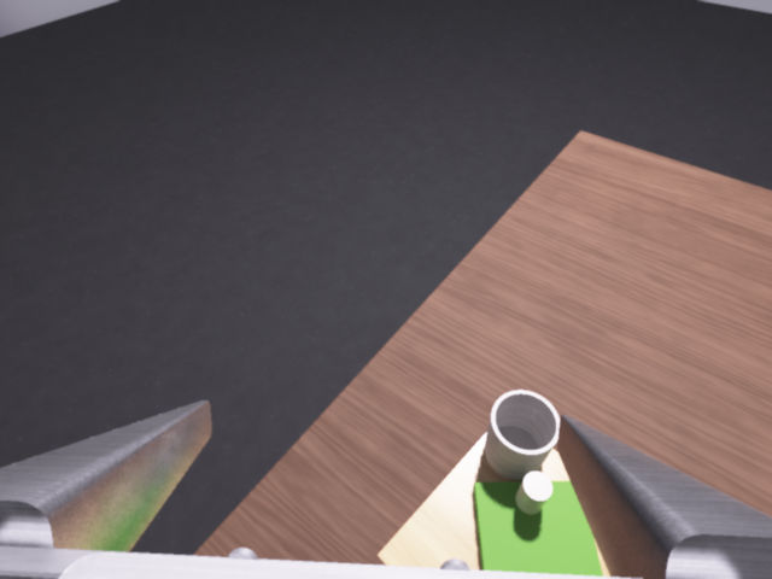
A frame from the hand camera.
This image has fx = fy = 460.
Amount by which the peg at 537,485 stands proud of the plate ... 4.4 centimetres
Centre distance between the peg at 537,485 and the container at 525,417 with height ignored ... 5.8 centimetres
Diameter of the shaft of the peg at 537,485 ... 2.7 centimetres
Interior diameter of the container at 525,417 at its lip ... 6.1 centimetres
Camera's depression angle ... 49 deg
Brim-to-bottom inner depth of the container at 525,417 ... 7.3 centimetres
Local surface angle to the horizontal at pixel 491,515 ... 0 deg
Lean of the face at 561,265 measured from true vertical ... 90 deg
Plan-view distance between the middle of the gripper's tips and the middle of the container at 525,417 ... 19.0 centimetres
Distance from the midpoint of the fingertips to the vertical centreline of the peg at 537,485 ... 15.4 centimetres
